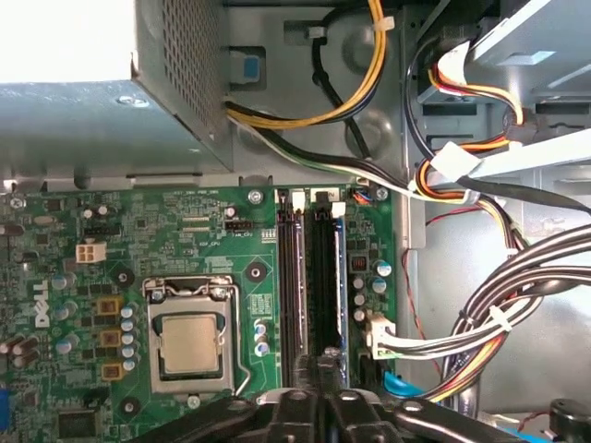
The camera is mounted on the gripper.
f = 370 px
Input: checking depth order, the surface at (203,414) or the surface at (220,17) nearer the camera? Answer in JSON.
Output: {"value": "surface at (203,414)"}
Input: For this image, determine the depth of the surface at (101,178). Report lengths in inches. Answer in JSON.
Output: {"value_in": 8.4}
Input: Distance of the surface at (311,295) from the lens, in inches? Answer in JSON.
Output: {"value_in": 8.1}
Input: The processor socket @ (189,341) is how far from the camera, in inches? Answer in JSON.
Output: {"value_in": 8.0}
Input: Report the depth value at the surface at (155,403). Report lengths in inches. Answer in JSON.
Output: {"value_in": 8.2}
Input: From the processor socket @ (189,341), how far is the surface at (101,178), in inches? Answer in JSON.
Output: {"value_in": 4.2}
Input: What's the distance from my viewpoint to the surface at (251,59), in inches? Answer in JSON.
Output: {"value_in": 8.5}
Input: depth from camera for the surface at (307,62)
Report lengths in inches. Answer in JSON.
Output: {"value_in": 8.6}
